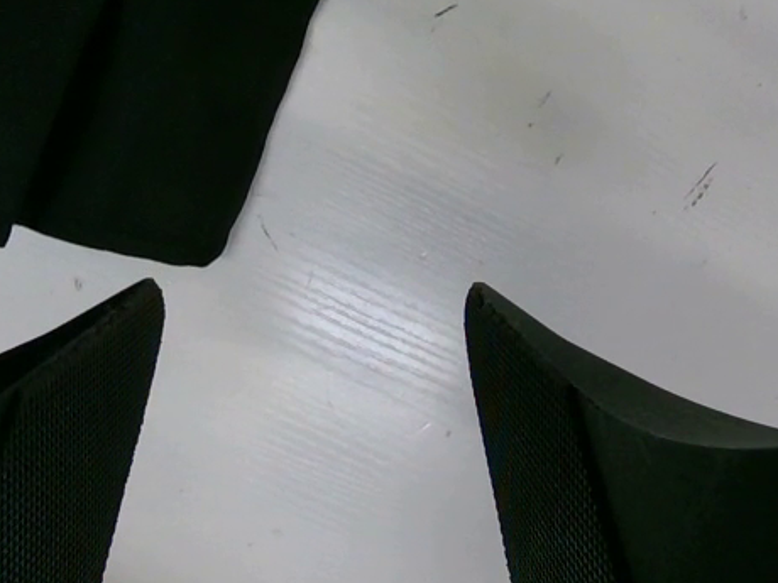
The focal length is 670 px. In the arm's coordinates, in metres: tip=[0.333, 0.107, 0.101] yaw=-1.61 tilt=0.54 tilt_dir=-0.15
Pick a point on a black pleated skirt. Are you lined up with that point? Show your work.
Black pleated skirt: at (54, 4)
Going straight down, the gripper lands at: (306, 179)
Error right in the picture: about -0.068 m
Error up in the picture: about 0.060 m
Picture right, in the arm's axes = (cos(yaw), sin(yaw)) = (cos(-1.61), sin(-1.61)) = (-0.039, -0.999)
Picture up, in the arm's axes = (-sin(yaw), cos(yaw)) = (0.999, -0.039)
Move = error right * picture right + error up * picture up = -0.068 * (-0.039, -0.999) + 0.060 * (0.999, -0.039) = (0.063, 0.066) m
Target = tip + move = (0.333, 0.107) + (0.063, 0.066) = (0.396, 0.173) m
Distance to move = sqrt(0.063^2 + 0.066^2) = 0.091 m
Lined up (within 0.02 m)? 0.091 >= 0.02, so no
